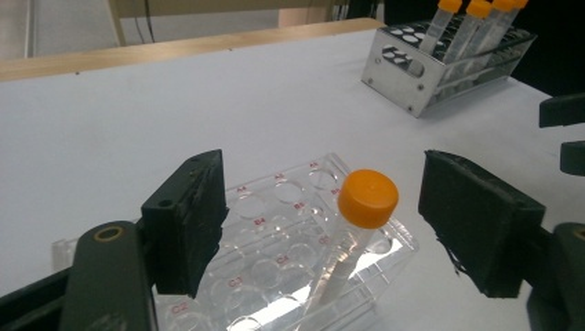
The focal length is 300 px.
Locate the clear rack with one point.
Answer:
(276, 275)

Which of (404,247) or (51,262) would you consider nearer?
(404,247)

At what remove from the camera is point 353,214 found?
0.354 ft

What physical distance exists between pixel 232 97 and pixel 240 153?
0.327ft

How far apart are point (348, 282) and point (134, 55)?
454 mm

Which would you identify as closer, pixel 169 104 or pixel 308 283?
pixel 308 283

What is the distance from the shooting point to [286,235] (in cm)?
15.3

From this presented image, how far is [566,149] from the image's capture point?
19.2cm

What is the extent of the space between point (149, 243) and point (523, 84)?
23.30 inches

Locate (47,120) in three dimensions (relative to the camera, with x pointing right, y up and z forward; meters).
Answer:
(-0.241, 0.044, 0.293)

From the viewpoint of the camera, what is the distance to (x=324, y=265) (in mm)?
133

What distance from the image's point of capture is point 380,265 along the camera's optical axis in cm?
14.9

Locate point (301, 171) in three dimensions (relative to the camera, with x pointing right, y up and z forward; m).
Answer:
(0.006, -0.004, 0.185)

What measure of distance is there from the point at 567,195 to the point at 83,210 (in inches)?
17.66

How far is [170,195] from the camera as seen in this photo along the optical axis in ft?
0.236

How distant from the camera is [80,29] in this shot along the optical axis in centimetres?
193.7

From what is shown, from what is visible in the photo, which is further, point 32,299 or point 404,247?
point 404,247

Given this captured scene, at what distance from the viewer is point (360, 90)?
0.406 meters
